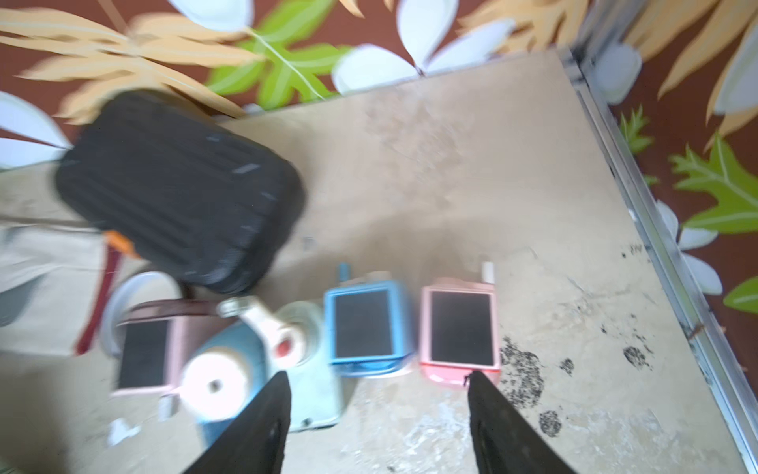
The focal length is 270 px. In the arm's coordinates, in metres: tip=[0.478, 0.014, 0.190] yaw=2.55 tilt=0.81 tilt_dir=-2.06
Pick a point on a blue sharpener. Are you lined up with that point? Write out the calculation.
Blue sharpener: pixel (369, 328)
Where the gripper would land, going straight down: (391, 365)
Error right in the picture ≈ -0.015 m
Error up in the picture ≈ 0.021 m
Picture right, in the arm's axes = (cos(yaw), sin(yaw)) = (cos(2.55), sin(2.55)) = (-0.830, 0.558)
Picture up, in the arm's axes = (-sin(yaw), cos(yaw)) = (-0.558, -0.830)
Move = error right * picture right + error up * picture up = -0.015 * (-0.830, 0.558) + 0.021 * (-0.558, -0.830) = (0.001, -0.026) m
New position = tip + move = (0.478, 0.014) + (0.001, -0.026) = (0.479, -0.012) m
Distance to move = sqrt(0.001^2 + (-0.026)^2) = 0.026 m
Lined up (within 0.02 m)? 0.026 >= 0.02, so no
